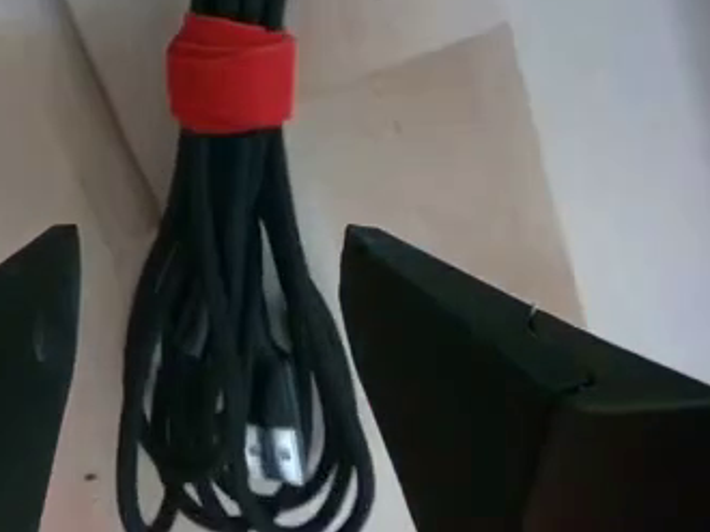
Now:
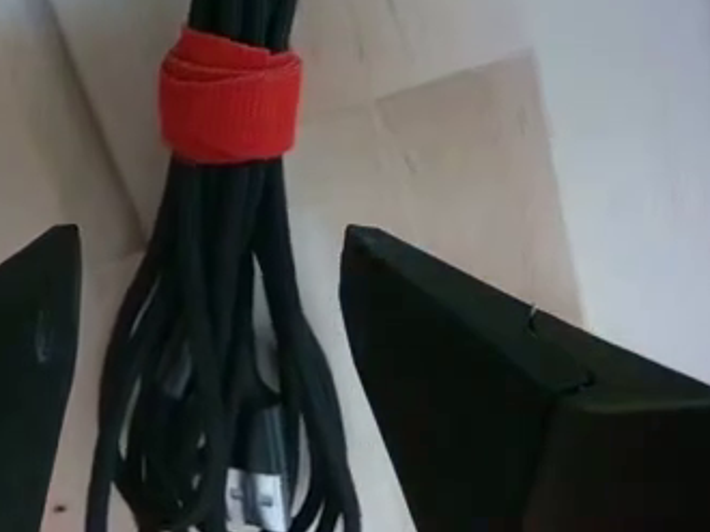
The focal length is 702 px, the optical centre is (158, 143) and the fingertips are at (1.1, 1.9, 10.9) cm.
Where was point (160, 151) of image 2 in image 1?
[169, 125]
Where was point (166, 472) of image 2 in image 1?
[188, 433]
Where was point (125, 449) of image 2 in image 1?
[150, 410]
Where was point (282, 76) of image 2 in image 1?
[279, 51]
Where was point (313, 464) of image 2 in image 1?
[323, 423]
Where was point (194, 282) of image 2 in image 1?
[207, 247]
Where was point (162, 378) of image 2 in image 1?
[181, 339]
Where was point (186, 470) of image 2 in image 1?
[206, 431]
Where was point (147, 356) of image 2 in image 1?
[166, 322]
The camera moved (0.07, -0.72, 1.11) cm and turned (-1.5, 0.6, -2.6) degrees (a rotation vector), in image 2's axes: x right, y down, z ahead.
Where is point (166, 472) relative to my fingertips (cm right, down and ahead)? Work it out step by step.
In image 1: (188, 433)
Lens distortion: small
Corrected for the turn = (188, 433) rotated by (1.5, -0.6, 2.6) degrees = (168, 413)
Disparity in y = 413 - 472 = -59 px
Pixels from centre = 413 - 143 = 270 px
Depth = (focal length * move down - pixels from centre * move ahead) / disparity = (702 * (-0.72) - 270 * 1.11) / (-59) = (-505.44 - 299.7) / (-59) = -805.14 / (-59) = 13.6 cm
Right of the camera = (x - centre x) * depth / focal length = (166 - 158) * 13.6 / 702 = 0.2 cm
Down from the camera = (y - centre y) * depth / focal length = (472 - 143) * 13.6 / 702 = 6.4 cm
From the fingertips = (right, down, depth) - fingertips = (0.2, 6.4, 13.6) - (1.1, 1.9, 10.9) = (-0.9, 4.5, 2.7) cm
Between the fingers? no
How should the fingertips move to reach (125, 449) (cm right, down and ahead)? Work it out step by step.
In image 1: (150, 410)
Lens distortion: small
Corrected for the turn = (150, 410) rotated by (1.5, -0.6, 2.6) degrees = (131, 388)
Disparity in y = 388 - 449 = -61 px
Pixels from centre = 388 - 143 = 245 px
Depth = (focal length * move down - pixels from centre * move ahead) / disparity = (702 * (-0.72) - 245 * 1.11) / (-61) = (-505.44 - 271.95) / (-61) = -777.39 / (-61) = 12.7 cm
Right of the camera = (x - centre x) * depth / focal length = (125 - 158) * 12.7 / 702 = -0.6 cm
Down from the camera = (y - centre y) * depth / focal length = (449 - 143) * 12.7 / 702 = 5.5 cm
From the fingertips = (right, down, depth) - fingertips = (-0.6, 5.5, 12.7) - (1.1, 1.9, 10.9) = (-1.7, 3.6, 1.8) cm
Between the fingers? no
